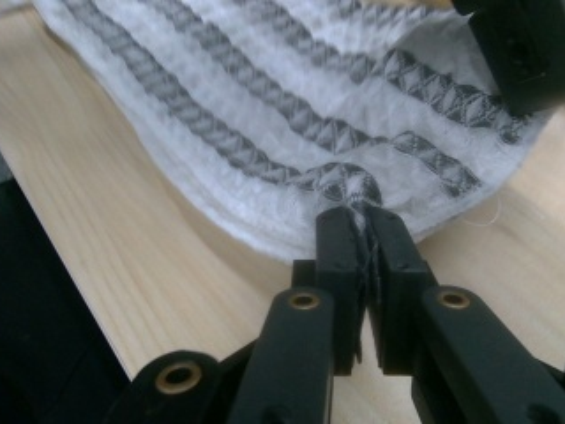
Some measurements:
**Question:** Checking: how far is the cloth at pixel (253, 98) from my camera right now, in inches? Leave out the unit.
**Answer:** 7.2

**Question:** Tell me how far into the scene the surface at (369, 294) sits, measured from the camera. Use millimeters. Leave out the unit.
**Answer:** 83

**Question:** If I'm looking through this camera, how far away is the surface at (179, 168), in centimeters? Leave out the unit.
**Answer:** 17.1

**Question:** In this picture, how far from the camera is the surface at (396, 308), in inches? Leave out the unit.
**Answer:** 2.9

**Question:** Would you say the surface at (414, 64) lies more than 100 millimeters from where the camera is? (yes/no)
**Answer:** Yes.

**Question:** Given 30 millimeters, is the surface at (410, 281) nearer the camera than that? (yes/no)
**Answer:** No.

